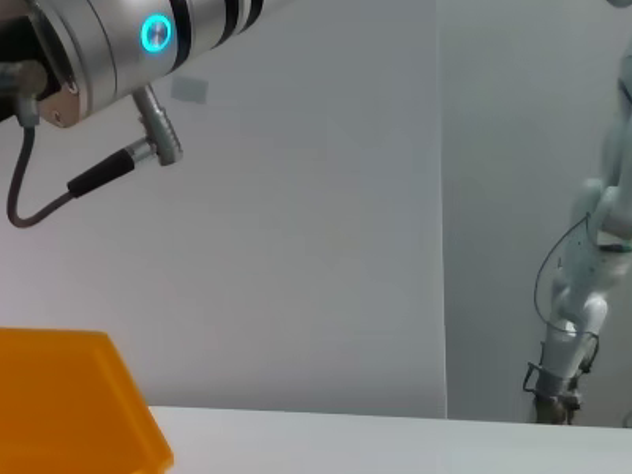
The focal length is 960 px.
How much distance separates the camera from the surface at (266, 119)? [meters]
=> 0.771m from the camera.
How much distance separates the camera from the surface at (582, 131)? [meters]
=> 2.379m from the camera.
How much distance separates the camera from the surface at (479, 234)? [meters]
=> 2.424m from the camera.
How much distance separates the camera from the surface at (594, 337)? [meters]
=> 1.819m from the camera.
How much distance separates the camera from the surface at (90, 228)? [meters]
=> 0.796m from the camera.
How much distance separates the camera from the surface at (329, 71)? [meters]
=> 0.761m from the camera.
